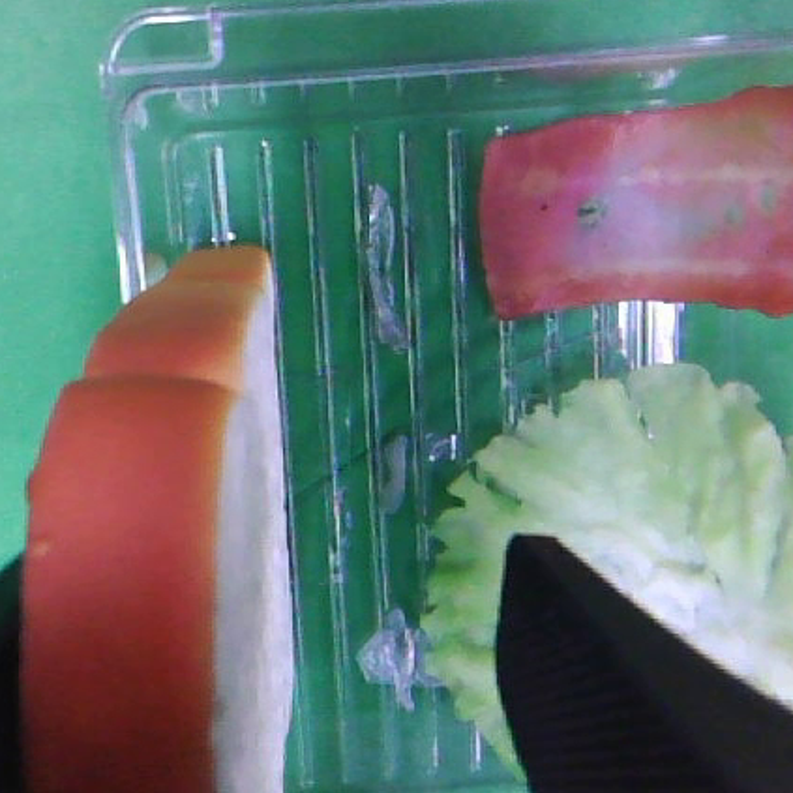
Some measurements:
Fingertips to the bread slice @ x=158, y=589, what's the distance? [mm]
Straight-line range from the fingertips to the bread slice @ x=158, y=589: 36 millimeters.
